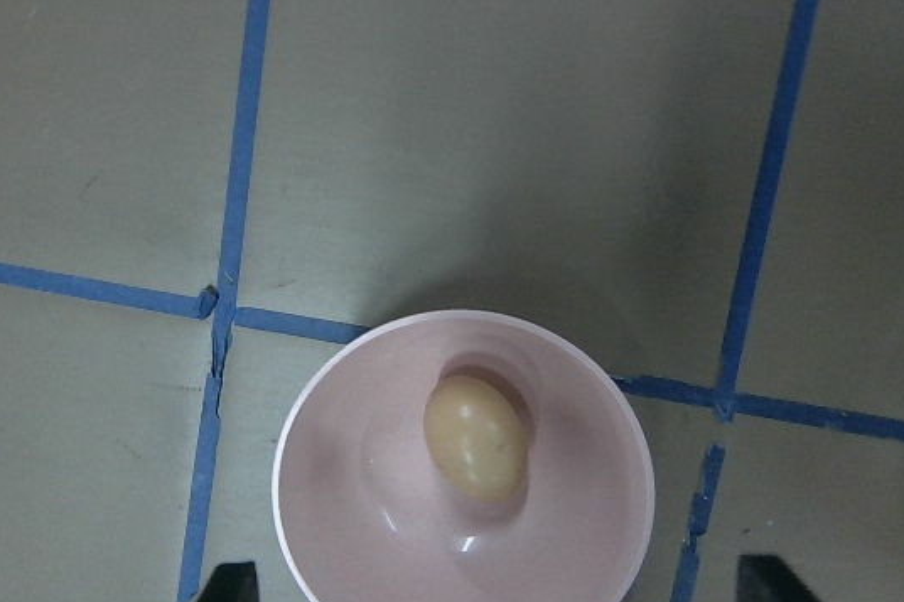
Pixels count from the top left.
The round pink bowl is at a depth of 361 mm.
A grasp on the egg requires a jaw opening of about 43 mm.
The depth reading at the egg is 344 mm.
